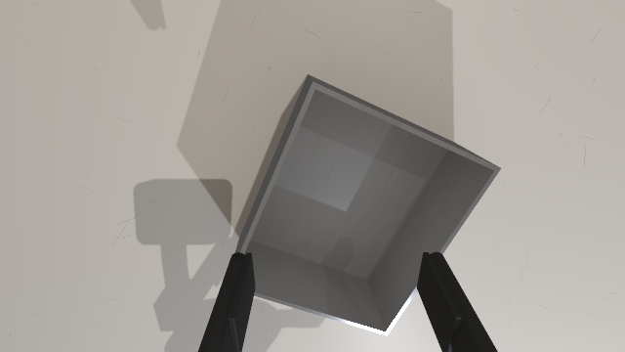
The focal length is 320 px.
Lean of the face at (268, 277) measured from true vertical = 0°
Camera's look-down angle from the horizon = 68°
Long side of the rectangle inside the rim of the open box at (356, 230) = 108 mm
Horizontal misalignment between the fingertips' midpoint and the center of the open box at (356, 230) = 13 mm
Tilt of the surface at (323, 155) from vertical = 90°
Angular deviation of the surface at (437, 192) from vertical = 0°
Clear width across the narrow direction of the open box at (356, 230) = 93 mm
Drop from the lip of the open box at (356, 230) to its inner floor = 45 mm
